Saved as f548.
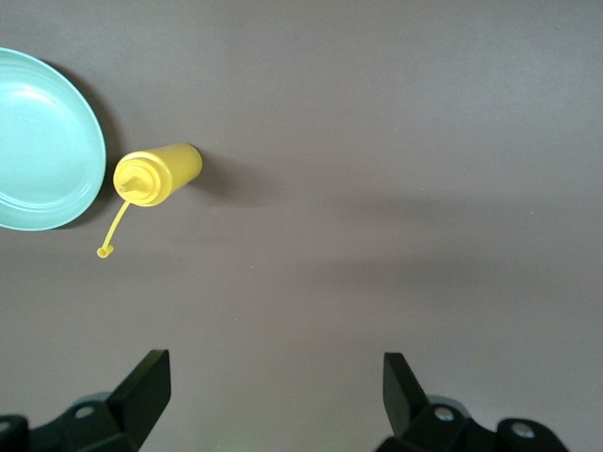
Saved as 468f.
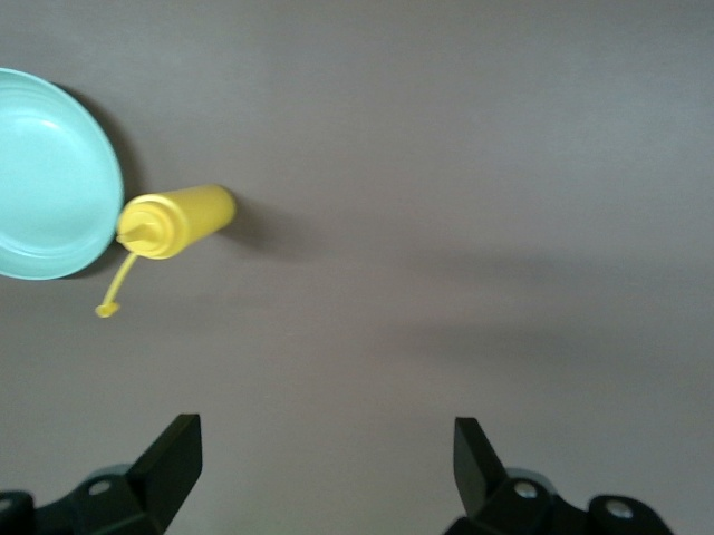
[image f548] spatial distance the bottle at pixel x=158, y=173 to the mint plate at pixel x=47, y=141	8.6 inches
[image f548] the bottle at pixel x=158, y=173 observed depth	12.0 inches
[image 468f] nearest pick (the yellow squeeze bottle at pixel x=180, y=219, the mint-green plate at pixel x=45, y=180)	The yellow squeeze bottle
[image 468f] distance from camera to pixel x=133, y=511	3.8 inches
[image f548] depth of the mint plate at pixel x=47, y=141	16.6 inches
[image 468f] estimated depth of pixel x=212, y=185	16.6 inches
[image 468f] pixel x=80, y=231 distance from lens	17.4 inches
